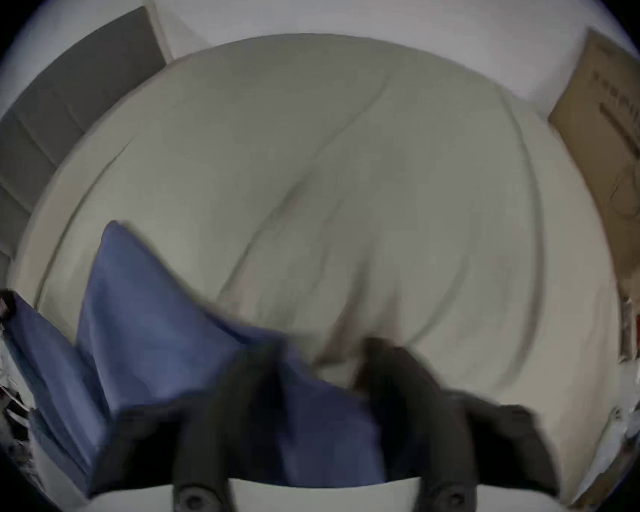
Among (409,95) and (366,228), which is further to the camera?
(409,95)

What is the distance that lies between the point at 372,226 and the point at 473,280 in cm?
8.2

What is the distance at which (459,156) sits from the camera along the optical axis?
0.168 m

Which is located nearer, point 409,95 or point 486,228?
point 486,228

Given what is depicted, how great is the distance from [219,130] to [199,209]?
0.343 feet

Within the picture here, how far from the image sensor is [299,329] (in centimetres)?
11.1

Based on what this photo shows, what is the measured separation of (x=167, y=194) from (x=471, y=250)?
0.816 ft

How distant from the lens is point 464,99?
0.779 ft

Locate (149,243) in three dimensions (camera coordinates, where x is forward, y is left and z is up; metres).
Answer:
(0.129, 0.132, 0.010)

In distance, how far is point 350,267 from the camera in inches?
4.86

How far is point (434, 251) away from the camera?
0.420ft

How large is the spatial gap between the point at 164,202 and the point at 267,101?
0.529 feet

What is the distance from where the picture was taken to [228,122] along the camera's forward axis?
0.603 feet

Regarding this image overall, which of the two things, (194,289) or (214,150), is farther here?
(214,150)

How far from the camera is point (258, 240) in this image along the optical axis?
0.425ft

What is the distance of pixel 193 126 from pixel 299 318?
241mm

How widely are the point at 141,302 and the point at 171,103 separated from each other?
0.308 m

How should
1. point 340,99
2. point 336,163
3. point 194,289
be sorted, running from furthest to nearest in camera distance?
point 340,99 → point 336,163 → point 194,289

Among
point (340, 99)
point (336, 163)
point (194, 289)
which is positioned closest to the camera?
point (194, 289)

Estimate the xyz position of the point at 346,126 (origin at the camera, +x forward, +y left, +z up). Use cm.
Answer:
(17.6, -2.5, 12.3)

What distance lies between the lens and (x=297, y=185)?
0.147m

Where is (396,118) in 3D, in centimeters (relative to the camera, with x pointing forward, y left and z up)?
(18.6, -8.2, 14.8)

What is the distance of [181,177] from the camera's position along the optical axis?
0.154 m
